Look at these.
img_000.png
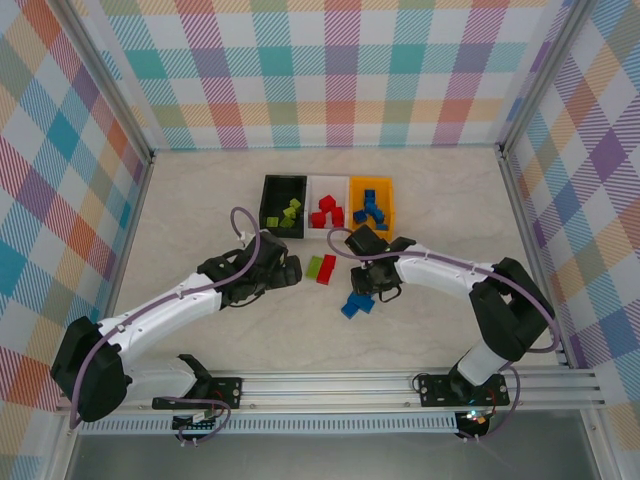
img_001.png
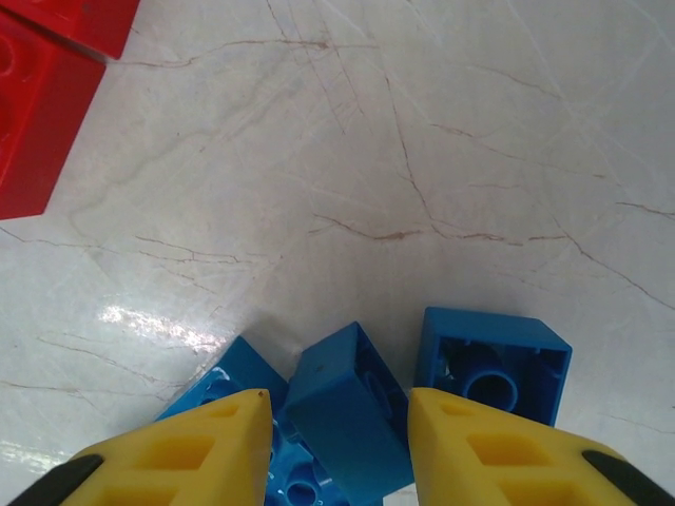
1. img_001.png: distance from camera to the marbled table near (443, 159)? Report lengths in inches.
4.3
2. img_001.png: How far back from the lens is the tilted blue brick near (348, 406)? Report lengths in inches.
3.7
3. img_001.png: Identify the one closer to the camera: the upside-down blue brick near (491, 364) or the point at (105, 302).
upside-down blue brick near (491, 364)
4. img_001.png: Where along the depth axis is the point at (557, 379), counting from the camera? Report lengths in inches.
3.7
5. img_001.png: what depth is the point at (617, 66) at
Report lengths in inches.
4.0
